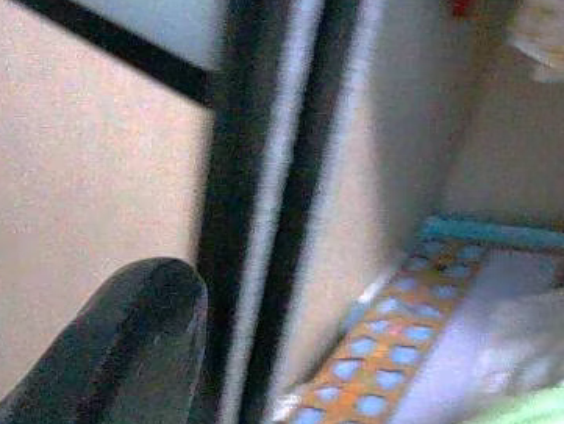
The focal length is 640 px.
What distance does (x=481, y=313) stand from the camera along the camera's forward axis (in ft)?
2.306

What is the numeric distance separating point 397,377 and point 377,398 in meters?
0.033

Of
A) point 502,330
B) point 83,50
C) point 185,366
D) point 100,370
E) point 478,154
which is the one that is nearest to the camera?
point 100,370

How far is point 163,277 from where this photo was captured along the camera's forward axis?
0.300 feet

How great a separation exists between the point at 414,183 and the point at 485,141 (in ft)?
0.391

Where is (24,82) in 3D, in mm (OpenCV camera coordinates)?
(-173, -87, 464)

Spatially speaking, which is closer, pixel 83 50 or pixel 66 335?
pixel 66 335

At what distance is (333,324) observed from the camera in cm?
75.0

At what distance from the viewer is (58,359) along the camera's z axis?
0.236 ft

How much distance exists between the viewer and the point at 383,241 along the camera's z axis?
29.84 inches

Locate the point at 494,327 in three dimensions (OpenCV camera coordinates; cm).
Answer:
(23.4, 12.8, 67.6)

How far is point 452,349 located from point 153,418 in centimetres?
64.0

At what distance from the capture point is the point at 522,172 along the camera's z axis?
2.550 ft

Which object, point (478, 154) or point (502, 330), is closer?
point (502, 330)

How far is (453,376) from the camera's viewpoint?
2.097 ft

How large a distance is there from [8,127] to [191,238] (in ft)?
0.630

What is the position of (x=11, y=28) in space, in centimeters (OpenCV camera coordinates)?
(-17.5, -11.8, 45.0)

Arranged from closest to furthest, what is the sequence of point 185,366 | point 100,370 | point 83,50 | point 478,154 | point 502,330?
1. point 100,370
2. point 185,366
3. point 83,50
4. point 502,330
5. point 478,154

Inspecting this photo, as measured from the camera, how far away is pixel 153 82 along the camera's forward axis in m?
0.379

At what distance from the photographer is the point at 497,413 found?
46.3 cm

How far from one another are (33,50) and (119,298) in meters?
0.402

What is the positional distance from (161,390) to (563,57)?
0.526m

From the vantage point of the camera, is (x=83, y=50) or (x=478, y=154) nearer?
(x=83, y=50)
